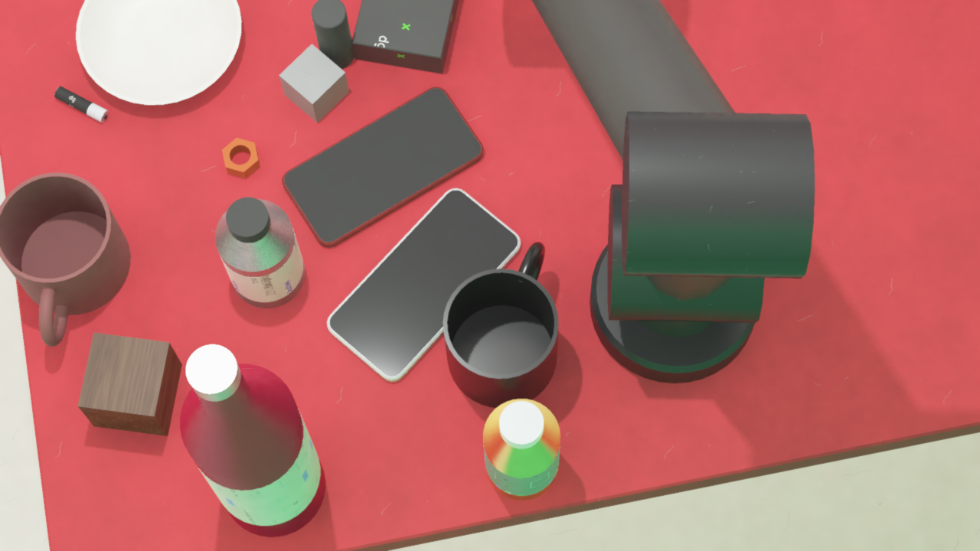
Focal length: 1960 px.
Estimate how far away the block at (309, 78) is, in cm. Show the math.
Actual span ≈ 4.6 cm
Opposite edges: (293, 62), (335, 104)
Span in pixels = √((335 - 293)² + (104 - 62)²) = 59 px
Distance from the camera = focal length · actual span / span in pixels = 1960 · 4.6 / 59 = 152.8 cm
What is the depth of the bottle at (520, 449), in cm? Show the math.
Actual span ≈ 5.2 cm
Opposite edges: (484, 449), (559, 449)
Span in pixels = 559 - 484 = 75 px
Distance from the camera = focal length · actual span / span in pixels = 1960 · 5.2 / 75 = 135.9 cm
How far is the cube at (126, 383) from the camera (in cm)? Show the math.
Actual span ≈ 7.0 cm
Opposite edges: (84, 378), (176, 390)
Span in pixels = √((176 - 84)² + (390 - 378)²) = 93 px
Distance from the camera = focal length · actual span / span in pixels = 1960 · 7.0 / 93 = 147.5 cm
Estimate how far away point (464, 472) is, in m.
1.436
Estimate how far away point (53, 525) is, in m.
1.429
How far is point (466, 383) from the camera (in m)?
1.422
